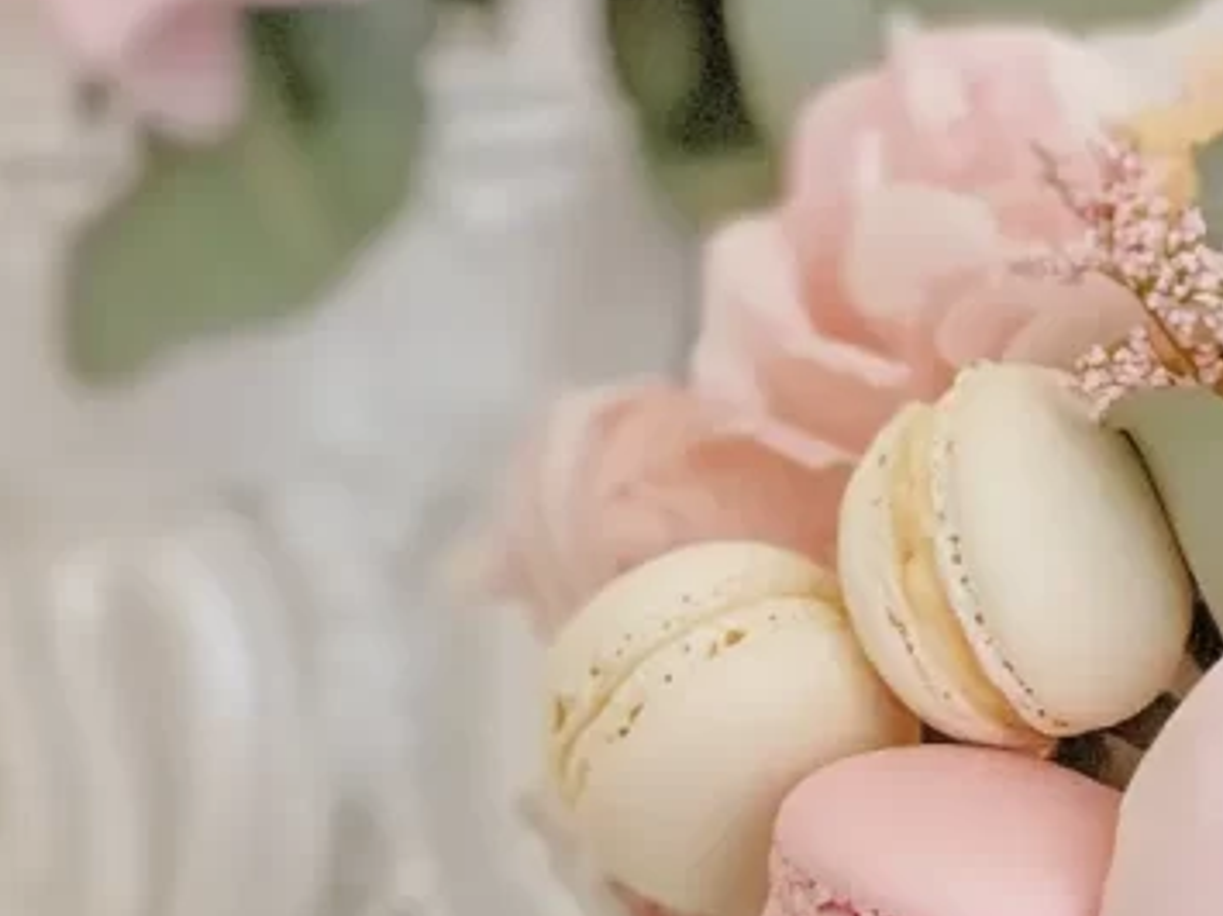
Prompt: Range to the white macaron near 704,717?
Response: 28.2 inches

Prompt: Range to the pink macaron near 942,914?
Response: 26.6 inches

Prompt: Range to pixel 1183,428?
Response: 27.3 inches

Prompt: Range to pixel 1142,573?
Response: 27.5 inches

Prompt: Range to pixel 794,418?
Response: 30.3 inches

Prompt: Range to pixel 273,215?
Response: 36.8 inches

